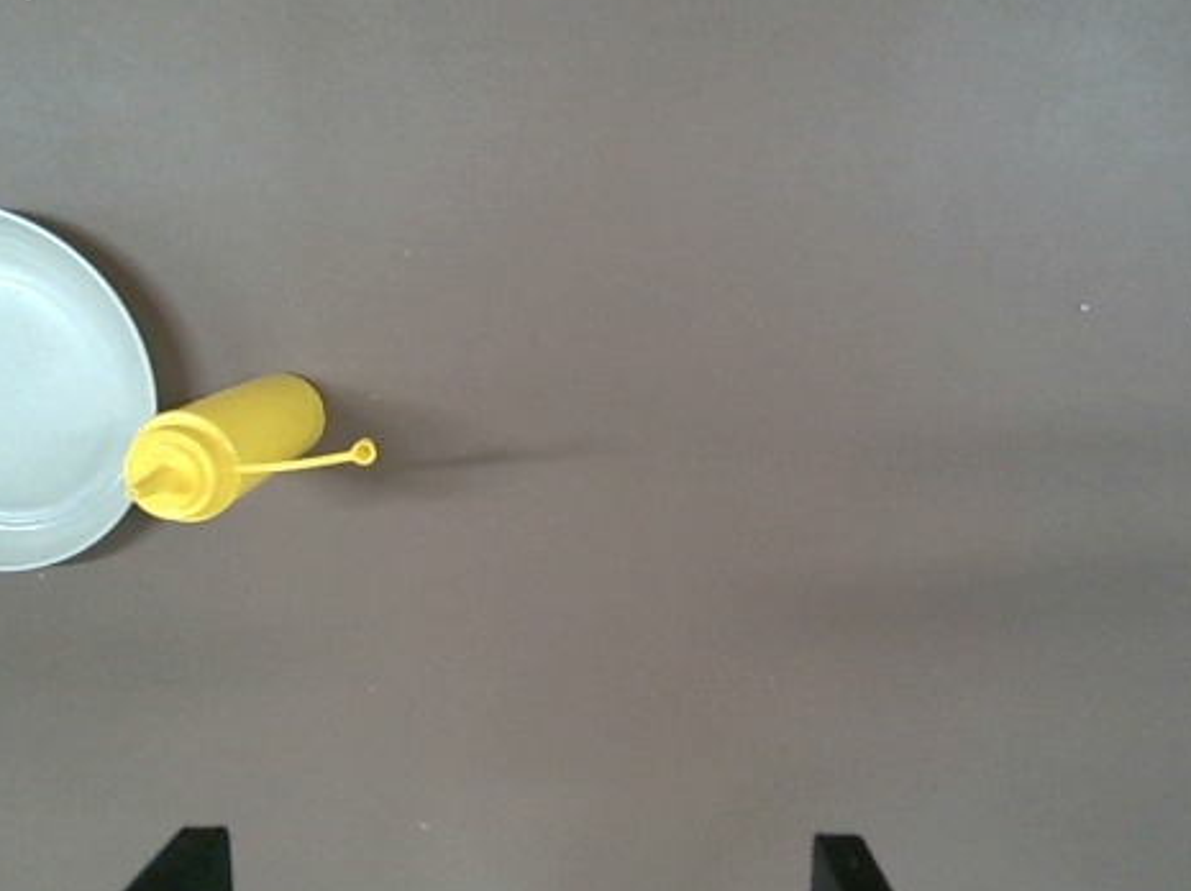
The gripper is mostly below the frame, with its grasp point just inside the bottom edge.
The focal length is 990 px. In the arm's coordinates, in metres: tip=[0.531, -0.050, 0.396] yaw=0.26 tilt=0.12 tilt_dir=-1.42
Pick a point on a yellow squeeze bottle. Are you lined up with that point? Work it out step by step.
Yellow squeeze bottle: at (211, 451)
Going straight down, the gripper lands at: (577, 438)
Gap right in the picture ≈ -0.145 m
Gap up in the picture ≈ 0.022 m
Picture right, in the arm's axes = (cos(yaw), sin(yaw)) = (cos(0.26), sin(0.26)) = (0.966, 0.257)
Picture up, in the arm's axes = (-sin(yaw), cos(yaw)) = (-0.257, 0.966)
Move = gap right × picture right + gap up × picture up = -0.145 × (0.966, 0.257) + 0.022 × (-0.257, 0.966) = (-0.146, -0.016) m
Goal = tip + move = (0.531, -0.050) + (-0.146, -0.016) = (0.385, -0.066) m
Length of the move = √((-0.146)² + (-0.016)²) = 0.147 m
Lined up (within 0.02 m)? 0.147 ≥ 0.02, so no
